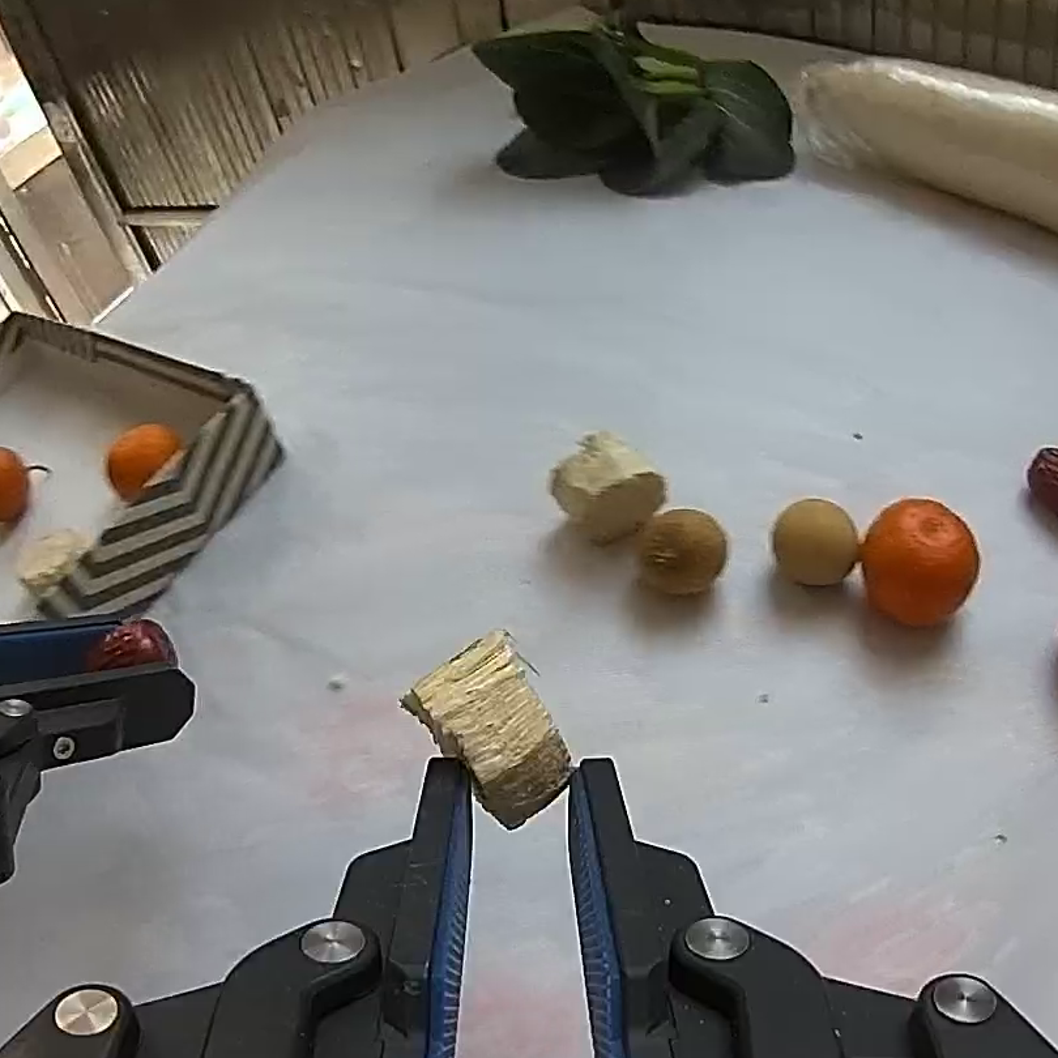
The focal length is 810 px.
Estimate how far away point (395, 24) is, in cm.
59.9
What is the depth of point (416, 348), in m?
0.315
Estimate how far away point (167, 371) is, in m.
0.298
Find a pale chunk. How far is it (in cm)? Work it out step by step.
Location: (491, 726)
Opposite edges: (448, 660), (553, 800)
Apparent span = sqrt((553 - 448)^2 + (800 - 660)^2) = 175 px
Real span: about 2.6 cm
Depth = focal length * real span / apparent span = 810 * 2.6 / 175 = 12.0 cm
